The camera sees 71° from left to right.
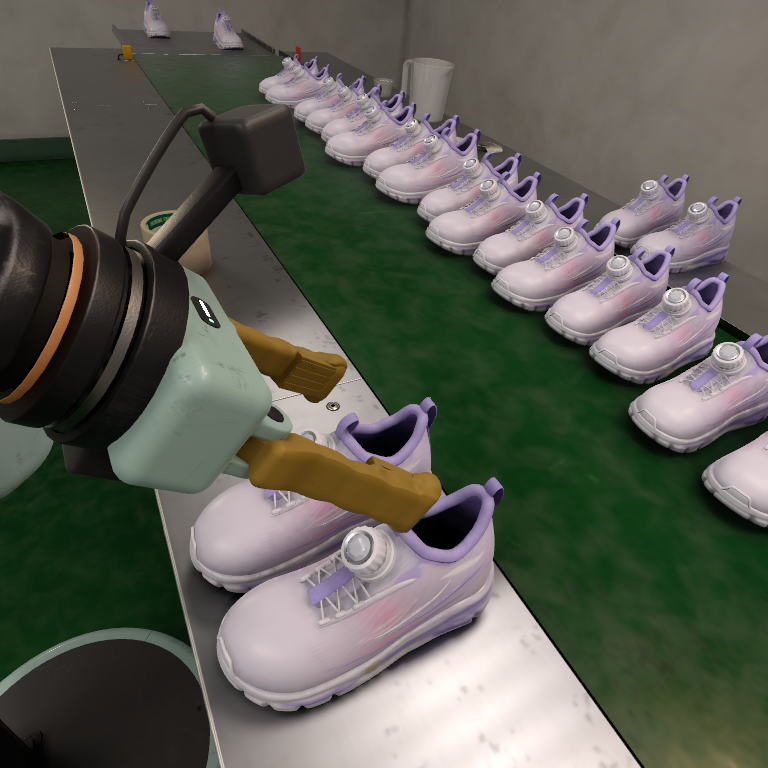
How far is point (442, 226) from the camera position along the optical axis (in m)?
0.907

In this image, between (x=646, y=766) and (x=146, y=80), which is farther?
(x=146, y=80)

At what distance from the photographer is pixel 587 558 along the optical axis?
0.486 meters

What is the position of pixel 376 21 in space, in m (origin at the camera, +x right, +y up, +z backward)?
(-0.049, 2.364, -3.497)

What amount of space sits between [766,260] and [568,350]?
1.731 m

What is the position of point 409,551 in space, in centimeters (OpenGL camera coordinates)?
(1.7, -11.2, -35.7)

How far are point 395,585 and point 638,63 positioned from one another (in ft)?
8.519

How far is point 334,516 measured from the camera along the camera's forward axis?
43.0 centimetres

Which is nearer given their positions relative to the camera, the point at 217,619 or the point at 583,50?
the point at 217,619

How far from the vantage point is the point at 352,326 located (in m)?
0.735

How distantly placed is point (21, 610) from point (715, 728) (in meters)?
1.308

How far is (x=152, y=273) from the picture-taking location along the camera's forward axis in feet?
0.523

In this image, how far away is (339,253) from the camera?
2.940 ft

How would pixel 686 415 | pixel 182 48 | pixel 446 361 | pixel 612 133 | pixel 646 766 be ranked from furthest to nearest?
pixel 612 133, pixel 182 48, pixel 446 361, pixel 686 415, pixel 646 766

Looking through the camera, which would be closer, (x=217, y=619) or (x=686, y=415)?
(x=217, y=619)

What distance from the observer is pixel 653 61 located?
216.8 centimetres

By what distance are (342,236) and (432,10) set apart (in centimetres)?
316.6

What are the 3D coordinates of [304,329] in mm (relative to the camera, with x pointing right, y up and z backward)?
(-106, 72, -712)

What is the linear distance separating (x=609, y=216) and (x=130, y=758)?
120.7cm

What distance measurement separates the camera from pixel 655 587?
1.542ft

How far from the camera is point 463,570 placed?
0.382m

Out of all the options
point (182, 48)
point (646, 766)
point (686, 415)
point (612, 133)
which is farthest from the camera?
point (612, 133)

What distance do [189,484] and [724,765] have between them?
16.70 inches
